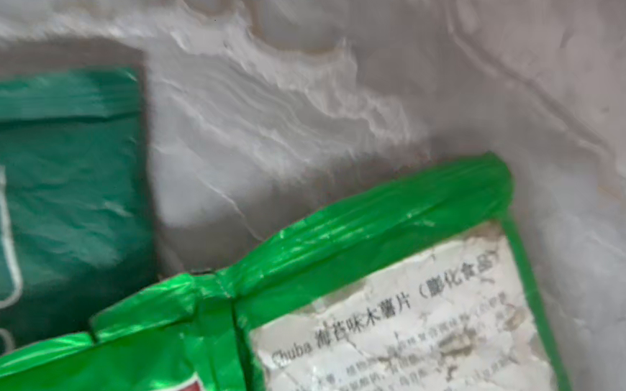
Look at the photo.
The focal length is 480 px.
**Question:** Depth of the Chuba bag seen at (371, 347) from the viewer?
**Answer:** Its depth is about 0.125 m.

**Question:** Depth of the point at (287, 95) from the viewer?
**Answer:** Its depth is about 0.136 m.

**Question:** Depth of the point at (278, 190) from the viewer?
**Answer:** Its depth is about 0.143 m.

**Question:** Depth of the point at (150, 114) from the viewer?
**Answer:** Its depth is about 0.143 m.

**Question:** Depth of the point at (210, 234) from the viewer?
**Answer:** Its depth is about 0.149 m.

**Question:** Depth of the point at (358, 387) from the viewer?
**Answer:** Its depth is about 0.127 m.

